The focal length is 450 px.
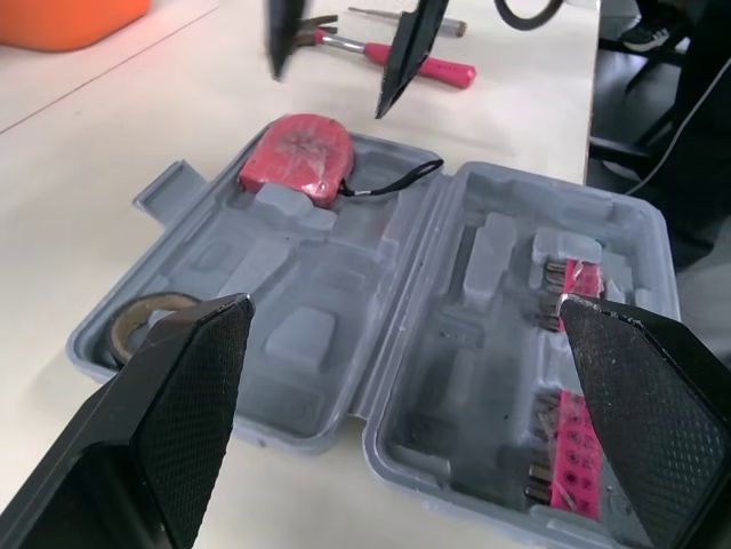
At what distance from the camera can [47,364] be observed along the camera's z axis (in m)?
0.193

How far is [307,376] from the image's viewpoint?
0.191 m

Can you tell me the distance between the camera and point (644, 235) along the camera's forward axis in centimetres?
25.2

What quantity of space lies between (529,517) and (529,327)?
0.091 metres

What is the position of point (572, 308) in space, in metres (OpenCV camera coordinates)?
(0.046, 0.008, 0.098)

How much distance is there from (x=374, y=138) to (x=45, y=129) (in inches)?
9.41

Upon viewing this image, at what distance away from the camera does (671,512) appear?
0.214ft

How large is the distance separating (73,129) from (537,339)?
34.0cm

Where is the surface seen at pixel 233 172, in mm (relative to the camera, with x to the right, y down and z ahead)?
(-79, -60, 269)

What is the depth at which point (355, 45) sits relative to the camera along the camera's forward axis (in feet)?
1.329

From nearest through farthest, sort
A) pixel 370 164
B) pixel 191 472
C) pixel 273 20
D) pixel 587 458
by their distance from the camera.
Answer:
pixel 191 472, pixel 587 458, pixel 273 20, pixel 370 164

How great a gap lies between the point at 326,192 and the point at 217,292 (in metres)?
0.085

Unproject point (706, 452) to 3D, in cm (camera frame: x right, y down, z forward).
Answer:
(4.6, 2.4, 5.9)

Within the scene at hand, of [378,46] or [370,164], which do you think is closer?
[370,164]

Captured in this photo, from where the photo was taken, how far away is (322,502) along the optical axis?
16.0 cm

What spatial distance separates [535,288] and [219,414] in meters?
0.186

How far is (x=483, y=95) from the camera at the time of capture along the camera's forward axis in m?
0.376

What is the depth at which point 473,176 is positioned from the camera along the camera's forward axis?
10.70 inches

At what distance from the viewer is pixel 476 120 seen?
347 mm

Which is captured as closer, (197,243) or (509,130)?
(197,243)

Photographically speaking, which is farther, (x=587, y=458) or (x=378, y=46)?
(x=378, y=46)

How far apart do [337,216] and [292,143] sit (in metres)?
0.061

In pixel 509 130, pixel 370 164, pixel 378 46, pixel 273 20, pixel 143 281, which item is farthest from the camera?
pixel 378 46
